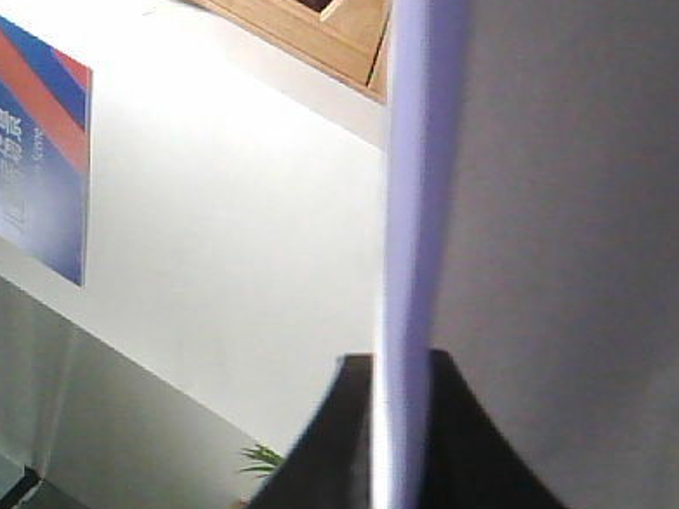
Q: whether point 127,323 is farther from the viewer than point 476,353
Write 1 for yes and 0 for no.
A: 1
Q: Find the depth of point 184,108. Measure in mm.
A: Approximately 1354 millimetres.
Q: Tell me how far into the scene point 568,181 sits, measured from the camera. Measure in mm.
A: Approximately 199 millimetres.
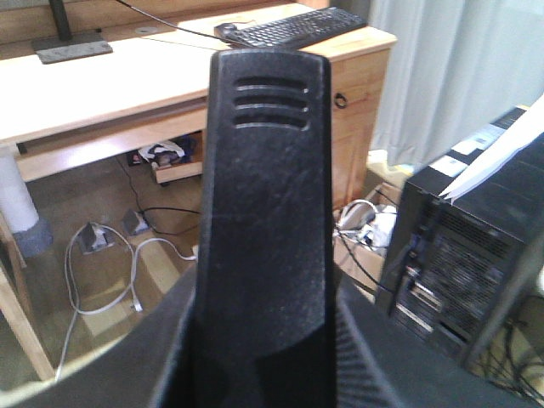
Q: whether point 238,339 is farther from the viewer than point 223,27
Write 1 for yes and 0 for no.
A: 0
Q: Find the depth of point 286,125. Measure in mm.
A: Approximately 110 millimetres.
Q: Tell me how far into the scene point 23,87 sits, measured from the camera. Measure in mm.
A: Approximately 895 millimetres.
